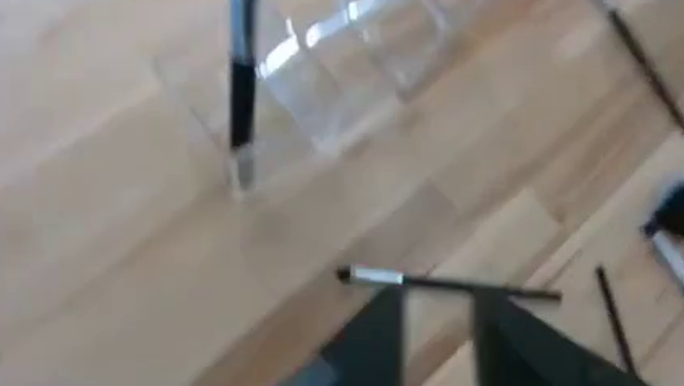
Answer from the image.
The photo places the spot at (292, 271) at a depth of 11.5 in.
A string stretched from the spot at (287, 115) to the spot at (174, 338) would measure 5.4 in.
Measured from the camera, the spot at (34, 180) is 11.2 in away.
Measured from the camera, the spot at (174, 338) is 10.9 in away.
In camera coordinates, the spot at (282, 276) has a depth of 11.5 in.
The depth at the spot at (563, 30) is 14.0 in.
The distance from the camera to the spot at (287, 115) is 12.3 in.
The direct distance between the spot at (292, 271) and the spot at (34, 180) works out to 5.4 in.
